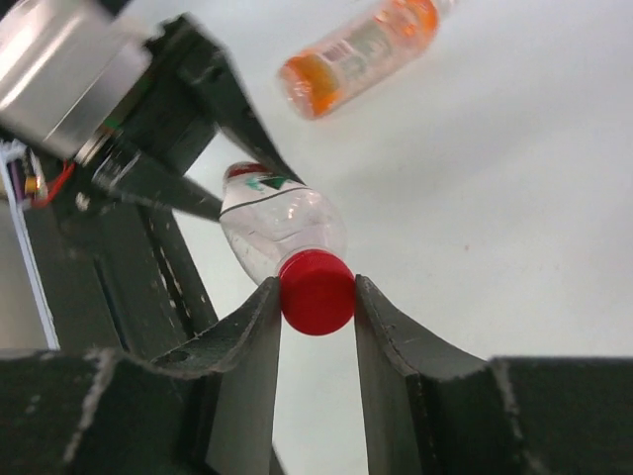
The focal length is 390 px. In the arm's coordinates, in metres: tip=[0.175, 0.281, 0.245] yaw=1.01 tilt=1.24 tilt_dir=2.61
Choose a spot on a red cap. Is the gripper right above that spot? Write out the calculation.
Red cap: at (317, 281)
Where the gripper would land: (317, 283)
Offset right in the image ≈ 0.001 m
Offset up in the image ≈ -0.002 m
Image right, in the arm's axes = (cos(yaw), sin(yaw)) = (cos(1.01), sin(1.01)) = (0.532, 0.847)
Image up, in the arm's axes = (-sin(yaw), cos(yaw)) = (-0.847, 0.532)
Move = offset right × image right + offset up × image up = 0.001 × (0.532, 0.847) + (-0.002) × (-0.847, 0.532) = (0.002, 0.000) m
Target = tip + move = (0.175, 0.281) + (0.002, 0.000) = (0.177, 0.281) m
Distance to move = √(0.002² + 0.000²) = 0.002 m
Lined up (within 0.02 m)? 0.002 < 0.02, so yes
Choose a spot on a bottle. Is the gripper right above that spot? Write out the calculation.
Bottle: at (284, 232)
Where the gripper would land: (317, 283)
Offset right in the image ≈ -0.020 m
Offset up in the image ≈ 0.034 m
Image right, in the arm's axes = (cos(yaw), sin(yaw)) = (cos(1.01), sin(1.01)) = (0.532, 0.847)
Image up, in the arm's axes = (-sin(yaw), cos(yaw)) = (-0.847, 0.532)
Move = offset right × image right + offset up × image up = -0.020 × (0.532, 0.847) + 0.034 × (-0.847, 0.532) = (-0.039, 0.001) m
Target = tip + move = (0.175, 0.281) + (-0.039, 0.001) = (0.136, 0.282) m
Distance to move = √((-0.039)² + 0.001²) = 0.039 m
Lined up (within 0.02 m)? 0.039 ≥ 0.02, so no
